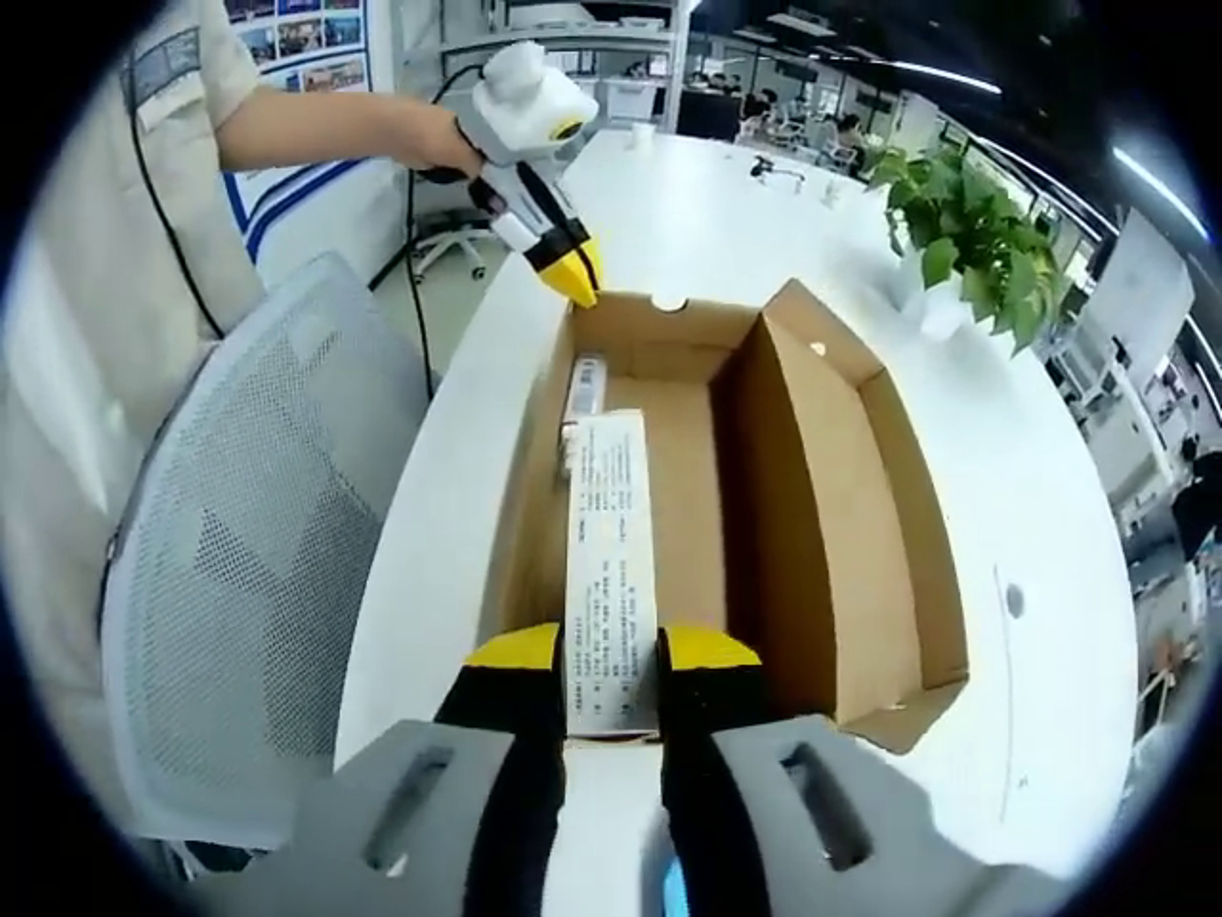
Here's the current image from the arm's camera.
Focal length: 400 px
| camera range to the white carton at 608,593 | 11.0 cm |
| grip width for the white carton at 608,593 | 2.5 cm |
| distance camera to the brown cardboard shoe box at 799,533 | 20.7 cm |
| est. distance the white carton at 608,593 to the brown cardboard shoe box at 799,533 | 14.4 cm |
